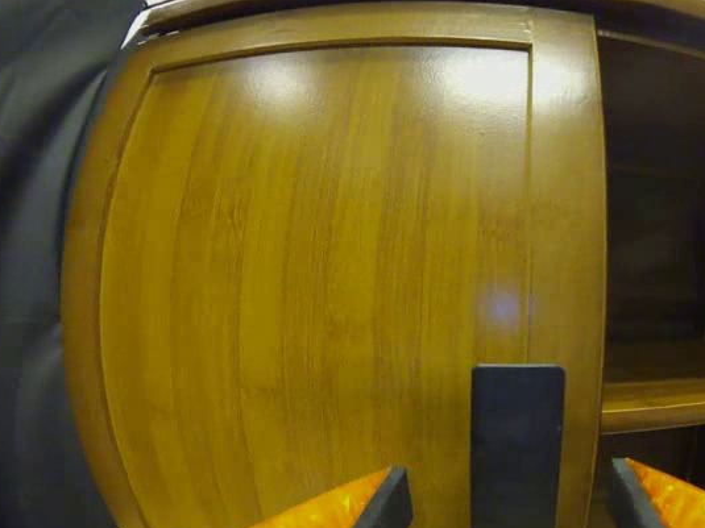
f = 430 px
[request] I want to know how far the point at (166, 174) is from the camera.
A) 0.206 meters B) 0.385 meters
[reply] A
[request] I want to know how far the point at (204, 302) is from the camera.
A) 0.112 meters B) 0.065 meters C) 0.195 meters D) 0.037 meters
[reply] C
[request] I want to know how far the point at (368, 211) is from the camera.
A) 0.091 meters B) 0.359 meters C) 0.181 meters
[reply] C
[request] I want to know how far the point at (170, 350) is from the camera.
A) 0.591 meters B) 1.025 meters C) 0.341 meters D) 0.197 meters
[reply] D
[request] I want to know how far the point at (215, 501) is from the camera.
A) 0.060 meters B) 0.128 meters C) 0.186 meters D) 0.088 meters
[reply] C
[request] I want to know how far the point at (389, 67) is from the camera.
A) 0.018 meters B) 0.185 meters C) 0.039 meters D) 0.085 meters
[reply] B
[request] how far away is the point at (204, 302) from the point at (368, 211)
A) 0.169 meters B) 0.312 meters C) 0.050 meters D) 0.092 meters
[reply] D
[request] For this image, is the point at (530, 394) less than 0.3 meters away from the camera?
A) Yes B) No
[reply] A
